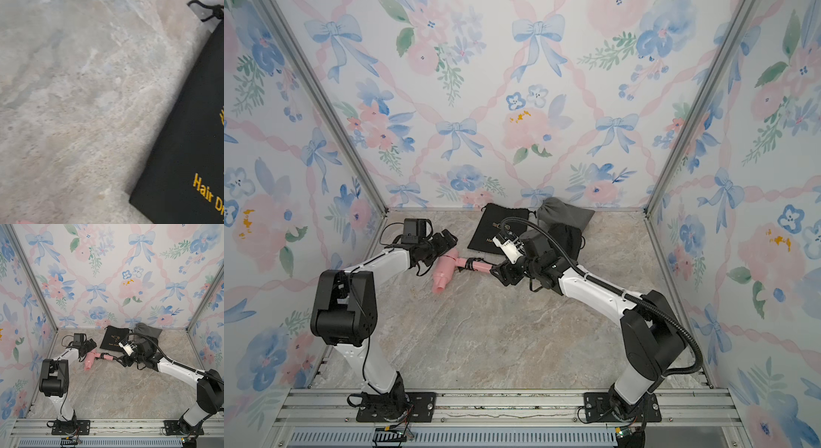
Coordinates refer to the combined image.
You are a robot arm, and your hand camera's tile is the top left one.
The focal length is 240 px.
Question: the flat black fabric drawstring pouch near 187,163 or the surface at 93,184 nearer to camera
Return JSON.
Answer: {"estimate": "surface at 93,184"}

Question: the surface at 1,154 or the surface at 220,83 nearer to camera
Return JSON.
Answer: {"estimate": "surface at 1,154"}

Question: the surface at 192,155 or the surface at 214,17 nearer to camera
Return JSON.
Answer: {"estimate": "surface at 192,155"}

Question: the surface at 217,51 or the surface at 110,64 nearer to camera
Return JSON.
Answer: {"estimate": "surface at 110,64"}

